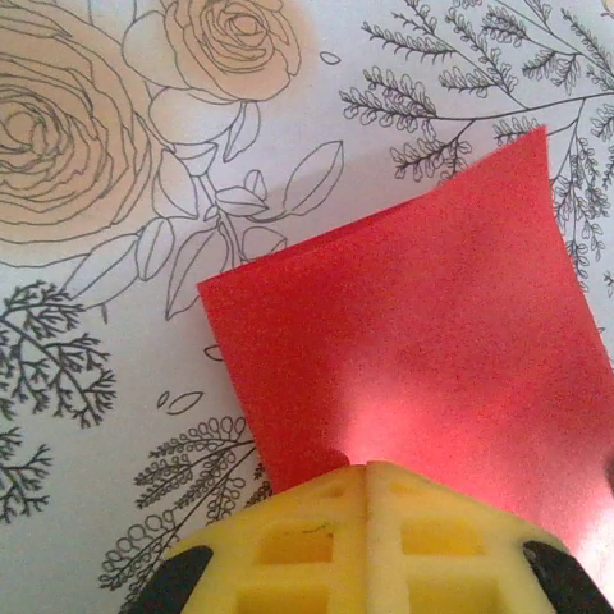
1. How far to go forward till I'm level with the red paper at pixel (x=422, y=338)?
about 25 millimeters
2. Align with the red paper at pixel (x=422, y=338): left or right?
right
